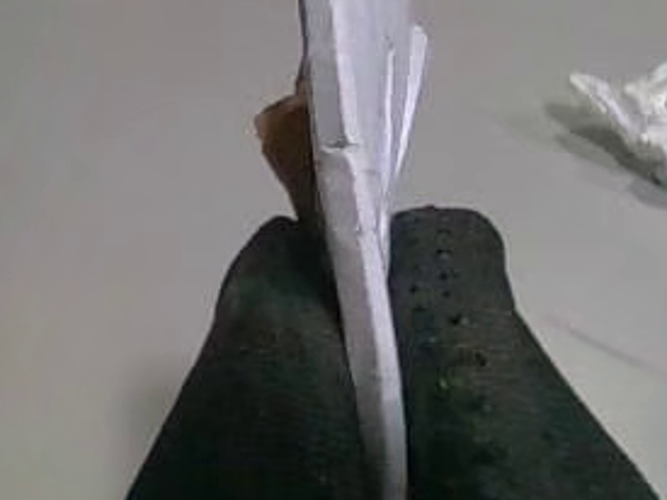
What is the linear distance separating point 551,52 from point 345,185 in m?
0.343

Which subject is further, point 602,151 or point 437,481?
point 602,151

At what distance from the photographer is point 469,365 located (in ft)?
0.226

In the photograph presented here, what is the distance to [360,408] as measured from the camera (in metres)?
0.070

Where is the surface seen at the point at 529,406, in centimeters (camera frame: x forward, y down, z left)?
(6.6, 1.0, -1.3)

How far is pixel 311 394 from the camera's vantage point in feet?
0.219

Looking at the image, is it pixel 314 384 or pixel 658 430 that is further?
pixel 658 430

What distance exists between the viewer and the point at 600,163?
1.110 feet

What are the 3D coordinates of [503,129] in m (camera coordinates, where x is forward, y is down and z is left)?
(0.352, -0.042, -0.059)

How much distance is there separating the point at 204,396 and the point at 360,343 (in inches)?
0.47

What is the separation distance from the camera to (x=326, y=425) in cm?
6.5

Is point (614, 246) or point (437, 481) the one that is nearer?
point (437, 481)

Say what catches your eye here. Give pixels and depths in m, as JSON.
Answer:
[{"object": "folded paper", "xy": [355, 108], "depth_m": 0.079}]

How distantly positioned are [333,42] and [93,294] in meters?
0.202

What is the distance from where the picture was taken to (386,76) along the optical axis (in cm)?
9.1

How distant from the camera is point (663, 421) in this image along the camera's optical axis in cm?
24.3

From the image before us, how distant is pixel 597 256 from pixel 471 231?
22.1cm

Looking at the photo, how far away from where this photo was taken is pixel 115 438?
0.230 m
